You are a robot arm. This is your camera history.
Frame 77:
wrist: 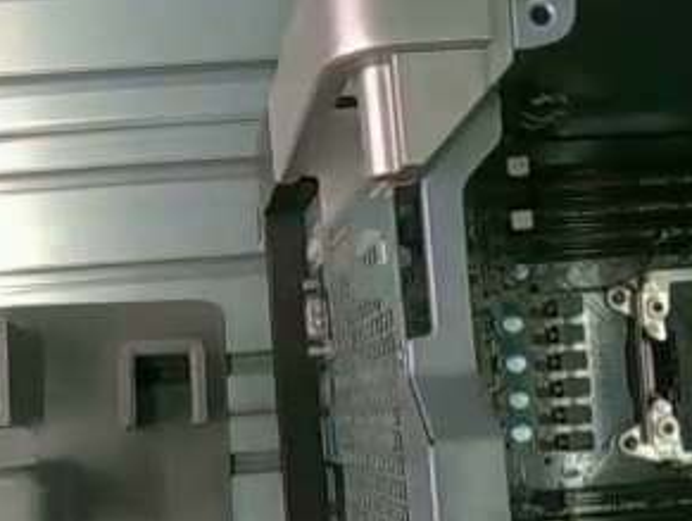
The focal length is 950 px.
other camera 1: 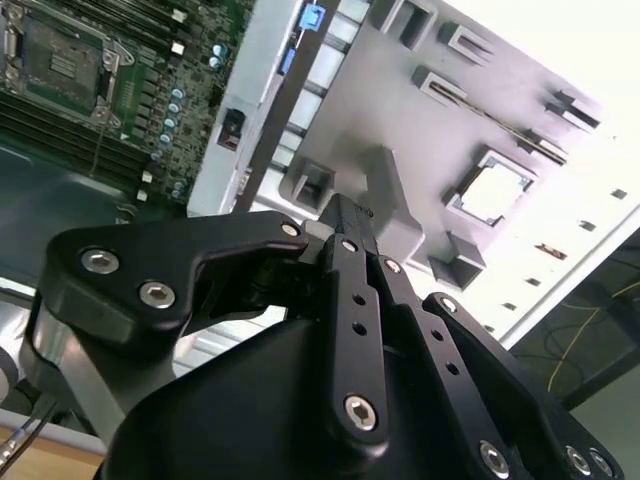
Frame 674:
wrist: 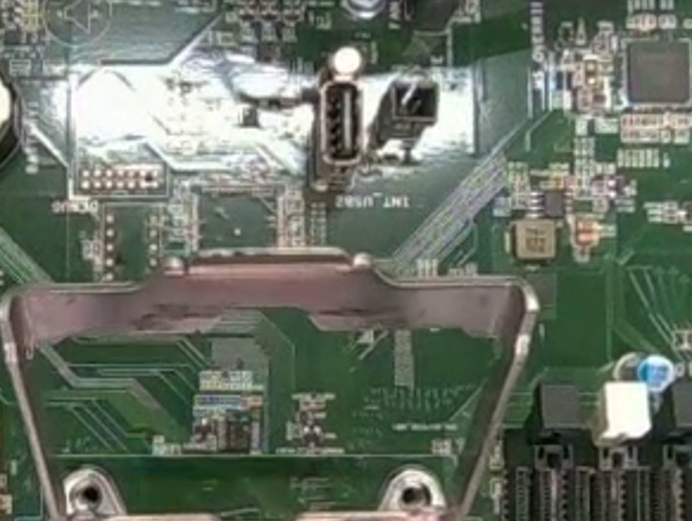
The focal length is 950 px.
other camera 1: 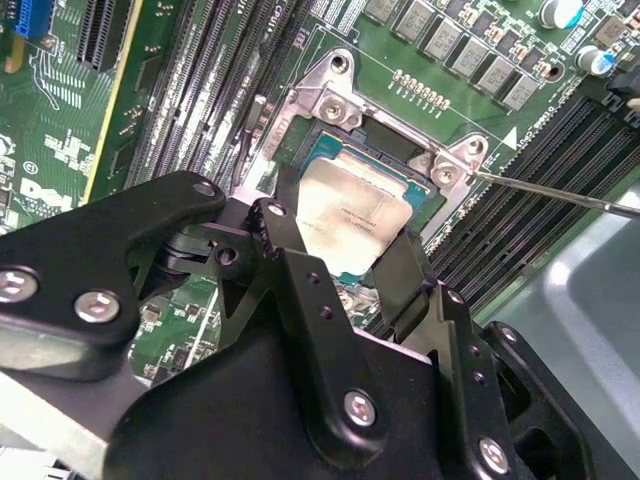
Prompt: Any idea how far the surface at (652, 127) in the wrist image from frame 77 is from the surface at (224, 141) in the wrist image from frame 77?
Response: I get 166mm.

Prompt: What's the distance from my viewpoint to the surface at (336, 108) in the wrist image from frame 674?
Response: It's roughly 161mm from the lens.

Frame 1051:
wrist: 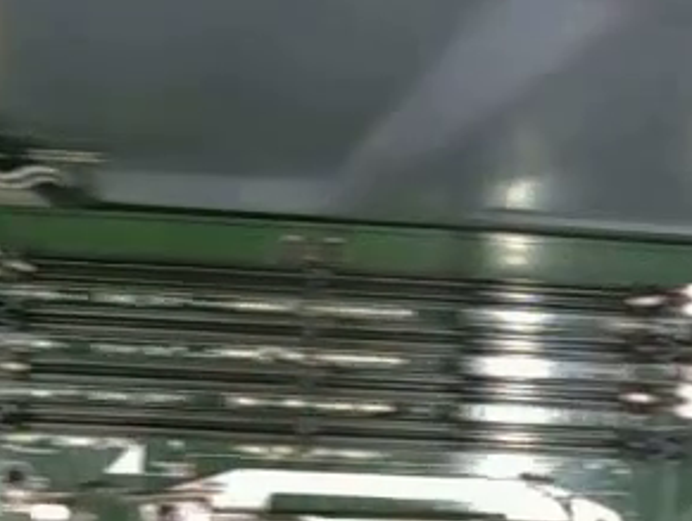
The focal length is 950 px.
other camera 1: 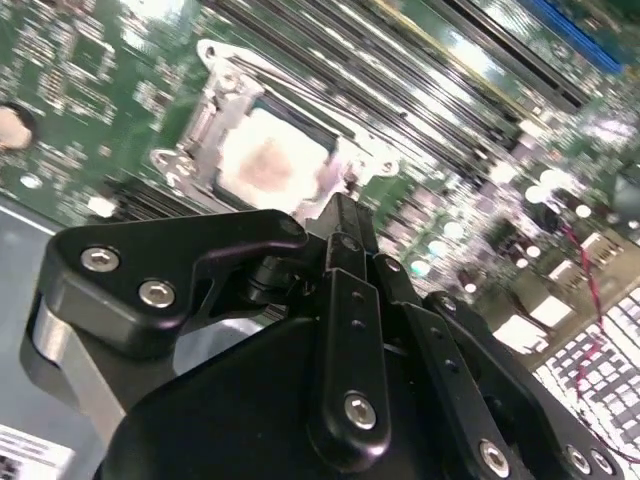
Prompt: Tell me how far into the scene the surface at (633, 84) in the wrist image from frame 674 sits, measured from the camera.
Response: Roughly 180mm.

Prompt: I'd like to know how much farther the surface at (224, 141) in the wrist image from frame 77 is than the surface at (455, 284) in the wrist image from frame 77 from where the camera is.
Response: 155mm.

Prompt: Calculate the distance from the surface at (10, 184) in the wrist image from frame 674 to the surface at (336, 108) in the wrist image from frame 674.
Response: Somewhere around 57mm.

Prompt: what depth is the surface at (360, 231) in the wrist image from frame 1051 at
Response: It's about 208mm away.

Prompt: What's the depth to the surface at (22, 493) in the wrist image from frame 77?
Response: I'd estimate 214mm.

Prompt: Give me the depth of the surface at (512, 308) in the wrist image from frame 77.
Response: The camera is 376mm from the surface at (512, 308) in the wrist image from frame 77.

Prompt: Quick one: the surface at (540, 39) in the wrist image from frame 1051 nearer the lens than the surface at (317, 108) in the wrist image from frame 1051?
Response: Yes

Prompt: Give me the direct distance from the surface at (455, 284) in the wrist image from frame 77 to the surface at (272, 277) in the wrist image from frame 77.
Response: I get 143mm.

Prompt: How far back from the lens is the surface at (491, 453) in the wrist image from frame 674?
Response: It's roughly 165mm from the lens.

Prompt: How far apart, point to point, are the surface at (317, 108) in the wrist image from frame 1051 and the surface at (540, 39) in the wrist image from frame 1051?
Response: That's roughly 39mm.

